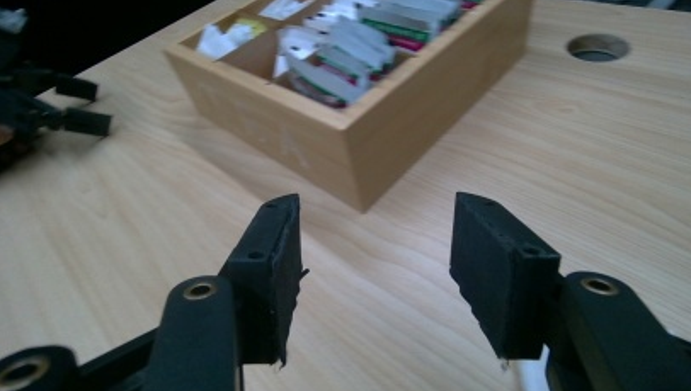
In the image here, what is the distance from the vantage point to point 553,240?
216 mm

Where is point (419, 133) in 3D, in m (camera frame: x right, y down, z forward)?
(0.053, -0.044, 0.264)

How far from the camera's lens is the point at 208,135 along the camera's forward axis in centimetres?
35.5

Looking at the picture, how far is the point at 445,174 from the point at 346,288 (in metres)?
0.109

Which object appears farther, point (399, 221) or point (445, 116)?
point (445, 116)

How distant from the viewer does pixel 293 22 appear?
319 millimetres

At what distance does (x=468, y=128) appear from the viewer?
11.48 inches

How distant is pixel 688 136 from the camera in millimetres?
246

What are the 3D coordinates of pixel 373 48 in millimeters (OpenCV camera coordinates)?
(17, -89, 223)

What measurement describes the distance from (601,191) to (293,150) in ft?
0.670

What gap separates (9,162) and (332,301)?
0.406 m

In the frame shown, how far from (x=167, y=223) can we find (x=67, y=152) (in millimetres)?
195

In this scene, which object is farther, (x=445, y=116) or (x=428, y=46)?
(x=445, y=116)

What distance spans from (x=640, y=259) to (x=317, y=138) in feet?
0.634

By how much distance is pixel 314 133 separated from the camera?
0.744 feet

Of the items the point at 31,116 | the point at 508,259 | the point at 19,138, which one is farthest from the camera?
the point at 19,138

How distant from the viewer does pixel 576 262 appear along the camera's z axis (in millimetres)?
205

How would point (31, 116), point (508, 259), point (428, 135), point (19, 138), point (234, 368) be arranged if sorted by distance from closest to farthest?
point (234, 368), point (508, 259), point (428, 135), point (31, 116), point (19, 138)

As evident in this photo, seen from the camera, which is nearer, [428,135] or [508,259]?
[508,259]

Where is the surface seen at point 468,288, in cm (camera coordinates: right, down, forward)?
(3.1, 2.3, 9.3)

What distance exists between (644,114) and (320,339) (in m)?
0.276

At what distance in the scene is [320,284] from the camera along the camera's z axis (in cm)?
22.6

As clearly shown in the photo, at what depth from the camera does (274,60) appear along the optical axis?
0.321 meters
